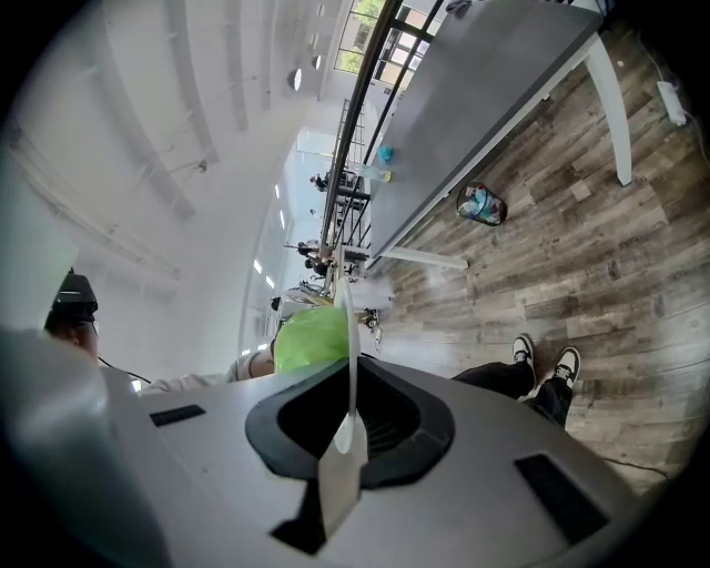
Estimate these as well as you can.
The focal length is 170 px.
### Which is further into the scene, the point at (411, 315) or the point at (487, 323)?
the point at (411, 315)

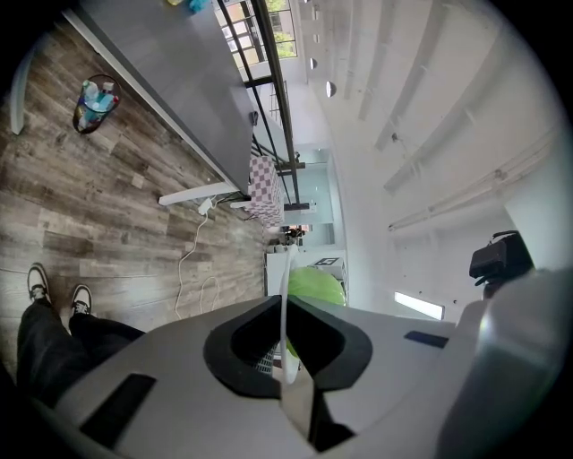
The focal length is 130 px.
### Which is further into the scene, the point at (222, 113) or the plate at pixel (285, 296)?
the point at (222, 113)

